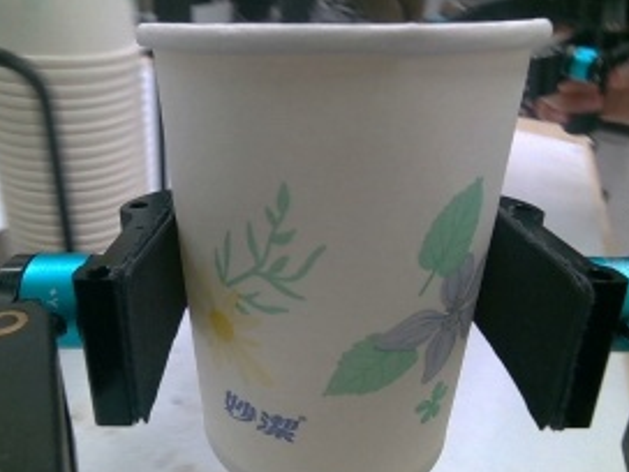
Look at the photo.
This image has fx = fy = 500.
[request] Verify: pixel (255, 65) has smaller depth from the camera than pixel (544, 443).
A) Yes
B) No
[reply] A
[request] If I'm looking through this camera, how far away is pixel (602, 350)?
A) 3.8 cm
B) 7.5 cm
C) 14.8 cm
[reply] B
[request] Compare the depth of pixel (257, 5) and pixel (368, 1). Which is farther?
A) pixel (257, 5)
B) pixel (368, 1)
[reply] A
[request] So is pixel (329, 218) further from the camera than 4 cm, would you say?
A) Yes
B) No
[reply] A
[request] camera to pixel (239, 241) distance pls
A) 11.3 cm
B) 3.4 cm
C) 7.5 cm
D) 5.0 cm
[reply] C
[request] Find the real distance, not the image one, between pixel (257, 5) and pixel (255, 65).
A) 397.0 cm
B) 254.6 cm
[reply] A
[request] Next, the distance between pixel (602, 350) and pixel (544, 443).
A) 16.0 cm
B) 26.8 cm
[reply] A
